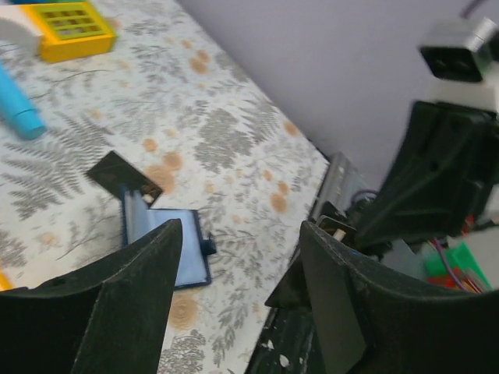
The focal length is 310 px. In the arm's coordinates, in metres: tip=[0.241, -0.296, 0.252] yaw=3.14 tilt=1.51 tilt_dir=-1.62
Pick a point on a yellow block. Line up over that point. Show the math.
Yellow block: pixel (58, 47)
Where the gripper would land: (104, 317)
Offset right in the picture ~ -0.144 m
Offset up in the picture ~ 0.297 m
Picture right, in the arm's axes = (cos(yaw), sin(yaw)) = (cos(3.14), sin(3.14)) = (-1.000, 0.002)
Picture up, in the arm's axes = (-sin(yaw), cos(yaw)) = (-0.002, -1.000)
Move = offset right * picture right + offset up * picture up = -0.144 * (-1.000, 0.002) + 0.297 * (-0.002, -1.000) = (0.143, -0.297) m
Goal = tip + move = (0.241, -0.296) + (0.143, -0.297) = (0.384, -0.593) m
Distance to move = sqrt(0.143**2 + (-0.297)**2) = 0.330 m
Lined up already (within 0.02 m)? 0.330 >= 0.02, so no
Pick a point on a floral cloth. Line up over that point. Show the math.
Floral cloth: pixel (165, 100)
Where the gripper would land: (104, 317)
Offset right in the picture ~ 0.008 m
Offset up in the picture ~ 0.330 m
Picture right, in the arm's axes = (cos(yaw), sin(yaw)) = (cos(3.14), sin(3.14)) = (-1.000, 0.002)
Picture up, in the arm's axes = (-sin(yaw), cos(yaw)) = (-0.002, -1.000)
Move = offset right * picture right + offset up * picture up = 0.008 * (-1.000, 0.002) + 0.330 * (-0.002, -1.000) = (-0.009, -0.330) m
Goal = tip + move = (0.241, -0.296) + (-0.009, -0.330) = (0.232, -0.626) m
Distance to move = sqrt((-0.009)**2 + (-0.330)**2) = 0.330 m
Lined up already (within 0.02 m)? 0.330 >= 0.02, so no
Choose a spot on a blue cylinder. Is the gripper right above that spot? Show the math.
Blue cylinder: pixel (18, 111)
Where the gripper would land: (104, 317)
Offset right in the picture ~ -0.144 m
Offset up in the picture ~ 0.179 m
Picture right, in the arm's axes = (cos(yaw), sin(yaw)) = (cos(3.14), sin(3.14)) = (-1.000, 0.002)
Picture up, in the arm's axes = (-sin(yaw), cos(yaw)) = (-0.002, -1.000)
Move = offset right * picture right + offset up * picture up = -0.144 * (-1.000, 0.002) + 0.179 * (-0.002, -1.000) = (0.144, -0.179) m
Goal = tip + move = (0.241, -0.296) + (0.144, -0.179) = (0.385, -0.475) m
Distance to move = sqrt(0.144**2 + (-0.179)**2) = 0.230 m
Lined up (within 0.02 m)? 0.230 >= 0.02, so no
